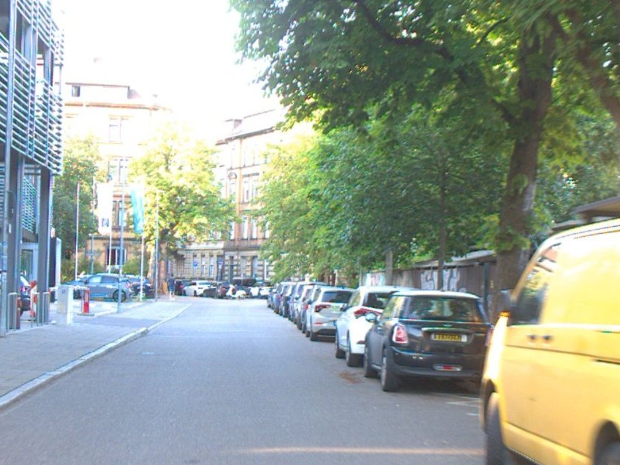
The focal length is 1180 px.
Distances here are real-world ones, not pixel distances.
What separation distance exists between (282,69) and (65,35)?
1462cm

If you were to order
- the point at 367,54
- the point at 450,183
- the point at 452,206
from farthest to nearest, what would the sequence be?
the point at 450,183 → the point at 452,206 → the point at 367,54

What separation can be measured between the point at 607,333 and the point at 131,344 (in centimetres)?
2117

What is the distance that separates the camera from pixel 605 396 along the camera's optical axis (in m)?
6.97

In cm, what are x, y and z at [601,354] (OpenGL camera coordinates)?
(174, -70, -714)

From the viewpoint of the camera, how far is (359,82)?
23.4 meters

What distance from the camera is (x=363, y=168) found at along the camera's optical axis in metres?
34.3

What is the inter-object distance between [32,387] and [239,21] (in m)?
8.04

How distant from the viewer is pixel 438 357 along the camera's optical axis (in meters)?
16.5

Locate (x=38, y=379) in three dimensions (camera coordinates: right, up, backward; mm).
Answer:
(-3824, -1969, -16421)

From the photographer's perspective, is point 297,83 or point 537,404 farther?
point 297,83

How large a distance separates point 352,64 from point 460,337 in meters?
10.7

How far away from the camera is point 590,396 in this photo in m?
7.23

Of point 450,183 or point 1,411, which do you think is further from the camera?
point 450,183

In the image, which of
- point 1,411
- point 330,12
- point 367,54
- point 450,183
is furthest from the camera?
point 450,183

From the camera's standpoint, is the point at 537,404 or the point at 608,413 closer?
the point at 608,413

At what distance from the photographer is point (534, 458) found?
9.17m

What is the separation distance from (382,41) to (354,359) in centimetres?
591

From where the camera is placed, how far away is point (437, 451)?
10725 mm

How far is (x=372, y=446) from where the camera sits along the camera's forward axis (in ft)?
35.9

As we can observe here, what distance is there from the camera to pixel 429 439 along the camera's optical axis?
11.6m

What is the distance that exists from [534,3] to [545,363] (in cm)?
940

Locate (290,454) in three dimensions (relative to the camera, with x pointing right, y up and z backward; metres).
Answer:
(-0.17, -1.82, -10.10)
